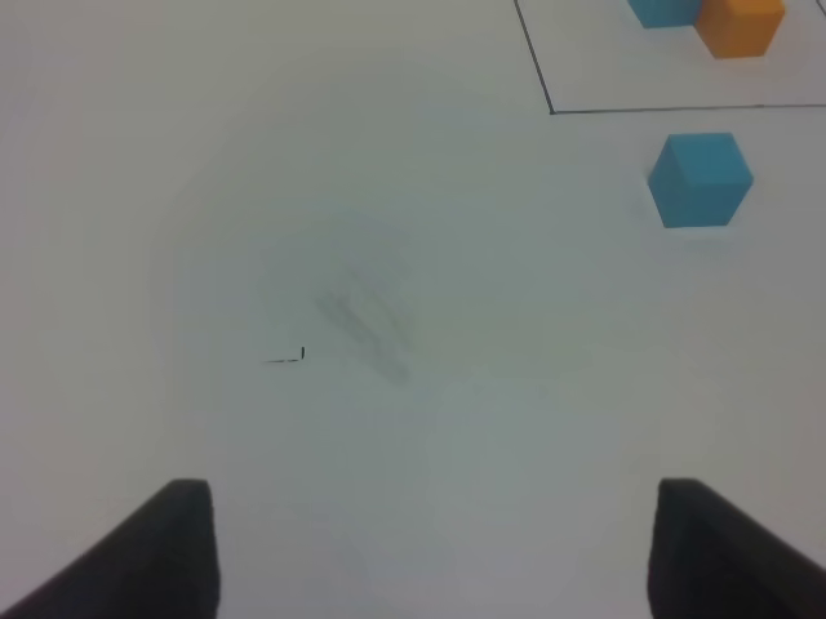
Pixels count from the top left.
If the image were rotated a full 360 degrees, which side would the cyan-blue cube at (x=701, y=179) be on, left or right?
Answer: right
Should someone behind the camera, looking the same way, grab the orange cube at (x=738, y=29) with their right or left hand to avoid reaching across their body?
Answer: right
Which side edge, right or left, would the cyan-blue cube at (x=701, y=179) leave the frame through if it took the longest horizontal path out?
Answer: left
